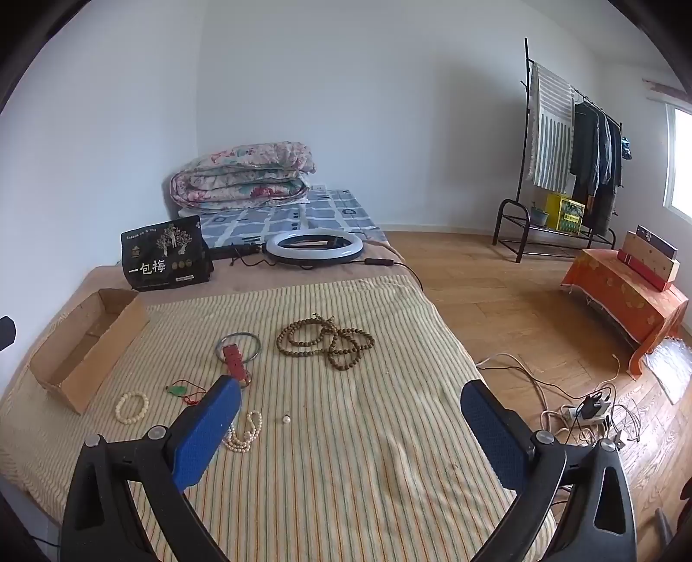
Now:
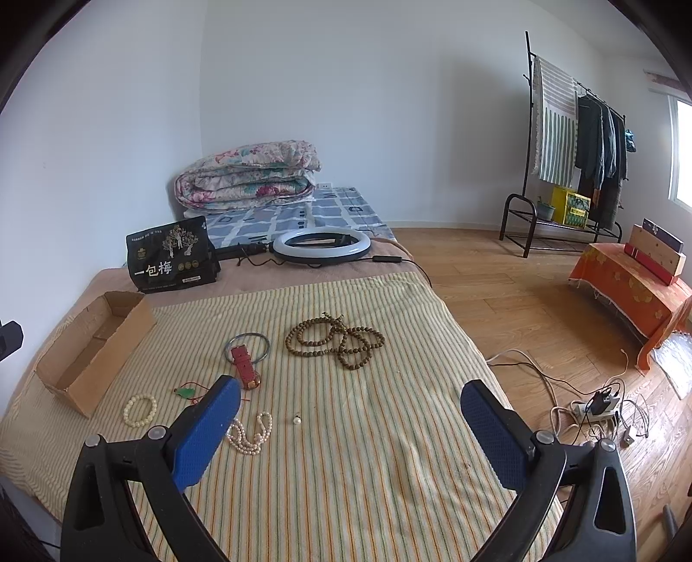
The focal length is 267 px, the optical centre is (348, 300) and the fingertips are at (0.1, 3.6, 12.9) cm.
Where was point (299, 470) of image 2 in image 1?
[288, 468]
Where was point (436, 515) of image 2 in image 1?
[424, 516]
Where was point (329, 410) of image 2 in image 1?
[319, 410]
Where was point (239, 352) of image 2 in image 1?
[231, 351]
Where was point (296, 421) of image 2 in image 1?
[286, 420]
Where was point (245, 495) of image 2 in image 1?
[235, 493]
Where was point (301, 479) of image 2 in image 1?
[290, 477]
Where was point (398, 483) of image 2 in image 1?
[385, 483]
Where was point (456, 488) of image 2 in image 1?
[443, 489]
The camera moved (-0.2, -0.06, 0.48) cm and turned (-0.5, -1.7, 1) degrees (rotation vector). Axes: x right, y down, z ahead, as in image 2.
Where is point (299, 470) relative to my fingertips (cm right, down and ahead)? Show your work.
In image 1: (288, 468)
Lens distortion: too large to triangulate
Depth ≈ 22.7 cm
Right of the camera ≈ -4.9 cm
Down from the camera ≈ 17.2 cm
From the fingertips = (right, down, depth) - fingertips = (-4.9, 17.2, 22.7) - (0.1, 3.6, 12.9) = (-5.0, 13.6, 9.8) cm
Is that point where the fingertips would close? no
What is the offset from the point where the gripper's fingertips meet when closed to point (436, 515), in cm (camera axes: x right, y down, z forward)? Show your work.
In image 1: (424, 516)
Lens distortion: too large to triangulate
Depth ≈ 17.9 cm
Right of the camera ≈ 8.3 cm
Down from the camera ≈ 20.4 cm
From the fingertips = (right, down, depth) - fingertips = (8.3, 20.4, 17.9) - (0.1, 3.6, 12.9) = (8.2, 16.8, 5.0) cm
Is that point where the fingertips would close? no
